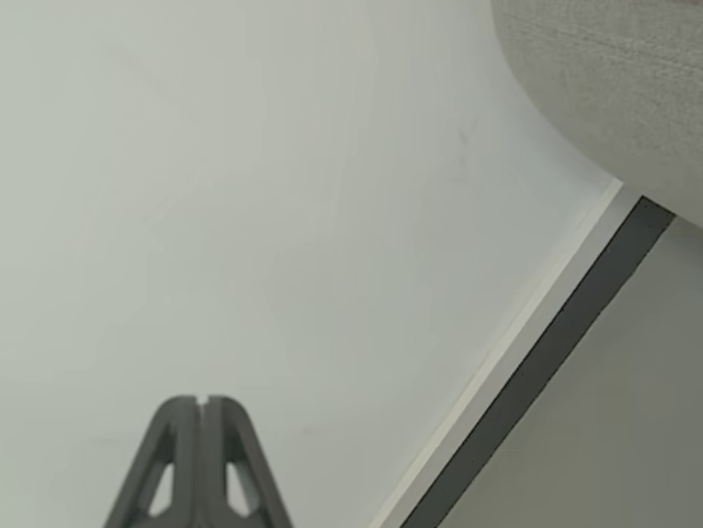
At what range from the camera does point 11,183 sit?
54.7 cm

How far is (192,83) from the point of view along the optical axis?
0.560m

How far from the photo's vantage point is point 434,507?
0.793 meters

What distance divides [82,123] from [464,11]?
29.4 cm

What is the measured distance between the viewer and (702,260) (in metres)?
0.676

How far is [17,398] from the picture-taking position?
0.616 m

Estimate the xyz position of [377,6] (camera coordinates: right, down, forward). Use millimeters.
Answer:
(14, -184, 579)

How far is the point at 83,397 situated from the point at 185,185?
215 mm

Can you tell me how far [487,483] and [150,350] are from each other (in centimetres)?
37.5

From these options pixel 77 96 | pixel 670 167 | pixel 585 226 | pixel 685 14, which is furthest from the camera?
pixel 585 226

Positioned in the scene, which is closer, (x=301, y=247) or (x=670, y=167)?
(x=670, y=167)

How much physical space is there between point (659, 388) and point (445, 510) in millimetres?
261

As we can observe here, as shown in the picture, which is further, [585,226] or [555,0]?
[585,226]

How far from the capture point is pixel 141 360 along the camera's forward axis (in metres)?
0.636

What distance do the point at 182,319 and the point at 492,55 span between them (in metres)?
0.321

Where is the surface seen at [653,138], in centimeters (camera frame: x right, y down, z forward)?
(12.2, -5.0, 34.3)

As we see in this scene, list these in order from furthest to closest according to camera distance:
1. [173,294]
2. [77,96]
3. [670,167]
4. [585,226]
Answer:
[585,226] > [173,294] > [77,96] > [670,167]

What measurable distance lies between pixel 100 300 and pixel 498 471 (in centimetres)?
43.4

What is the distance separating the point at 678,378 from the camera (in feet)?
2.119

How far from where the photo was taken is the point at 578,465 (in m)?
0.692

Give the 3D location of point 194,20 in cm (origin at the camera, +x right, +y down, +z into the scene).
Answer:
(-11.4, -17.3, 54.4)

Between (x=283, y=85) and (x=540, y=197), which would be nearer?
(x=283, y=85)

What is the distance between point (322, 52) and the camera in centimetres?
58.0
